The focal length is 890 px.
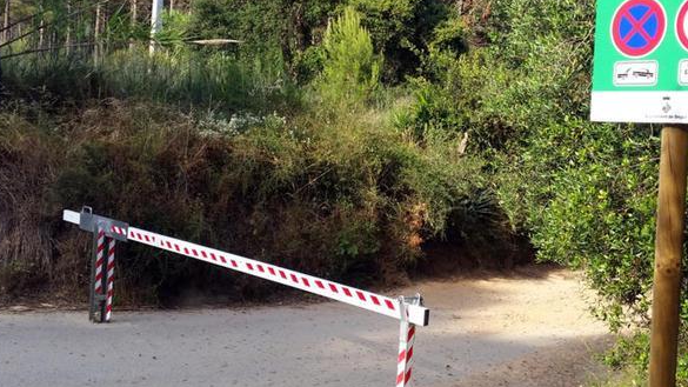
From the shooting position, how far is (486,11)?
12326 mm

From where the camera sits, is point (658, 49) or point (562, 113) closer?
point (658, 49)

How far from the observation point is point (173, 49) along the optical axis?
15461 mm

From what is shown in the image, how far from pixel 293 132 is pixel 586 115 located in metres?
7.24

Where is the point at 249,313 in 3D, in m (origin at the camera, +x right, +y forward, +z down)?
(-1.12, 10.72, 1.43)

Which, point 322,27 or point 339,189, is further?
point 322,27

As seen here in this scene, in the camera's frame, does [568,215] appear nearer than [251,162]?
Yes

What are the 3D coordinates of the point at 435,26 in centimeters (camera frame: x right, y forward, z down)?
(278, 2663, -506)

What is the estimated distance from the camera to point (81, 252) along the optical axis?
10.5m

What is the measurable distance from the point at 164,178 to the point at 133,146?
1.82 feet

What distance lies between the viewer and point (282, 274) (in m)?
6.47

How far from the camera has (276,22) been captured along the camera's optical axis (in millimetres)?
27190

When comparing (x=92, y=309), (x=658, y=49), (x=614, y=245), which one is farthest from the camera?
(x=92, y=309)

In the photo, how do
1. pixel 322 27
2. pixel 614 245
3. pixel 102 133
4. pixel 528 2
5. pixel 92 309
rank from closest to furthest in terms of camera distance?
pixel 614 245, pixel 528 2, pixel 92 309, pixel 102 133, pixel 322 27

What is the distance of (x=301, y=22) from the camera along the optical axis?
27.7 m

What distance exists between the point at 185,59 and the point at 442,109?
4.65 meters

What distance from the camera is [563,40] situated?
590 centimetres

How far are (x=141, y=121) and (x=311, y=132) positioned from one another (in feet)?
7.98

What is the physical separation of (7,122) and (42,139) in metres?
0.67

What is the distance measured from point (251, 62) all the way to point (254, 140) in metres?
5.09

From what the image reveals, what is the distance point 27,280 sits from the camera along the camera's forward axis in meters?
10.4

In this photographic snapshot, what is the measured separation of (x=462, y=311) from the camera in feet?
38.2

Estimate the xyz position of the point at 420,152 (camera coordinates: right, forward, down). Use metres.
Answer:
(1.17, 13.53, -0.63)
